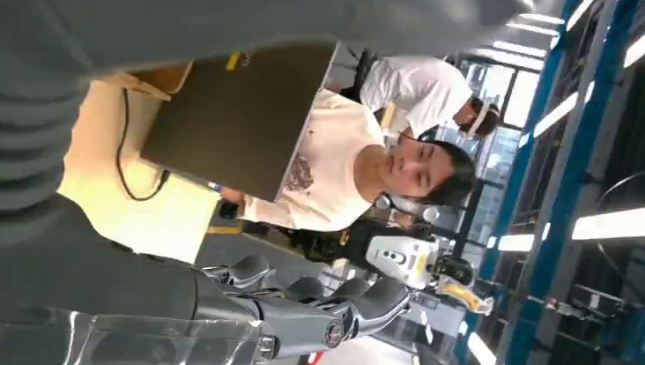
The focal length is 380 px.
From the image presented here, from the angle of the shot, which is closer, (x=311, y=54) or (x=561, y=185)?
(x=311, y=54)

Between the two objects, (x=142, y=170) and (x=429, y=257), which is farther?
(x=429, y=257)

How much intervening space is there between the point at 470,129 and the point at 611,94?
2715mm

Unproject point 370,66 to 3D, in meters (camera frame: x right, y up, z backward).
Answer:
(0.295, 0.715, -2.371)

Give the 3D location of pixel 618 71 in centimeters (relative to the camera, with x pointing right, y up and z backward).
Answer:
(298.8, 111.9, -389.6)

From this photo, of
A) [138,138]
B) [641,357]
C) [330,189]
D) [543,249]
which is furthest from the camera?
[543,249]

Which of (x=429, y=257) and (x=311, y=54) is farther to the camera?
(x=429, y=257)

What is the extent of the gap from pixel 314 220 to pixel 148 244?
536mm

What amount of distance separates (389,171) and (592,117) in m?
3.986

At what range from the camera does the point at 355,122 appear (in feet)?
3.591

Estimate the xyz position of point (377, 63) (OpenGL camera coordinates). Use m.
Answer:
(0.336, 0.731, -2.352)

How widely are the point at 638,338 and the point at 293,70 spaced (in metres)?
2.176

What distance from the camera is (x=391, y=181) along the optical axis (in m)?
0.961

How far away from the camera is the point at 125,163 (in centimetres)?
50.4

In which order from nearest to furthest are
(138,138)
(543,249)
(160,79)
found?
(160,79)
(138,138)
(543,249)

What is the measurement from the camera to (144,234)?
1.931 ft

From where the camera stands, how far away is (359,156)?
1.045m

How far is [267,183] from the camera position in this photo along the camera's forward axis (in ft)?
1.323

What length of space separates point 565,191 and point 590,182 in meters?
0.259

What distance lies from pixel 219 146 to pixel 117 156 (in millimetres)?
148

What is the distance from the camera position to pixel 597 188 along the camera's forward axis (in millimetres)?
3792

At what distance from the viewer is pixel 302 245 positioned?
2402mm

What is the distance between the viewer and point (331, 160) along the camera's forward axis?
1.076m
